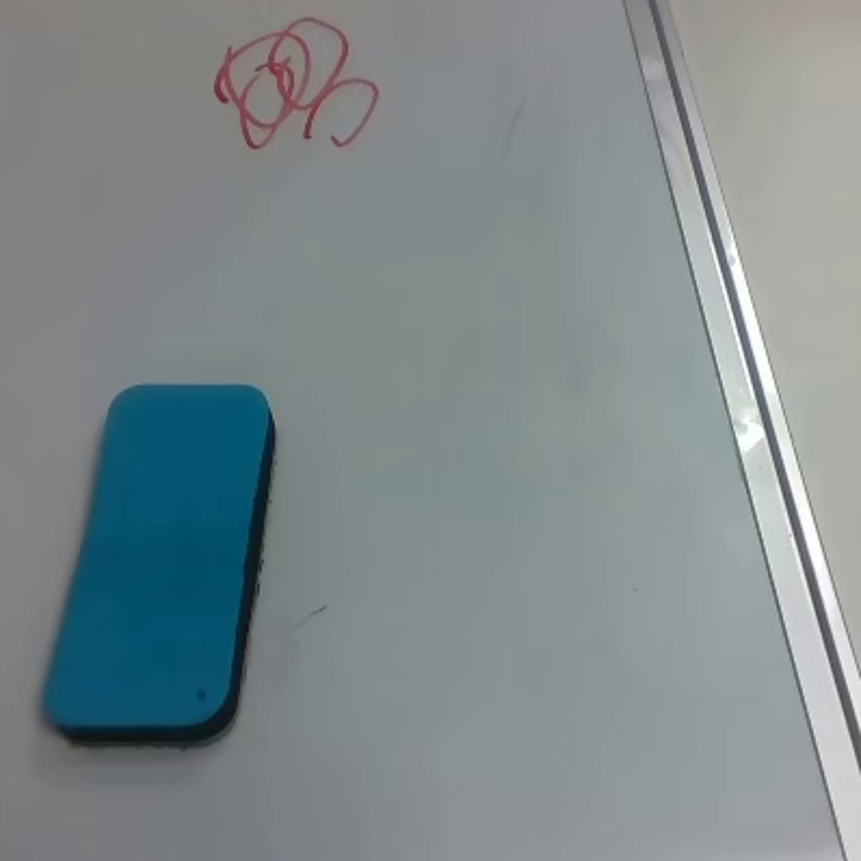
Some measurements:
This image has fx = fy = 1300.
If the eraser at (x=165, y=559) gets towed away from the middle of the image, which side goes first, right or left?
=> Left
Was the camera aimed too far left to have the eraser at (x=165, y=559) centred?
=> No
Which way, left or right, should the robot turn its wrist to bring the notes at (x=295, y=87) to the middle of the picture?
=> Left
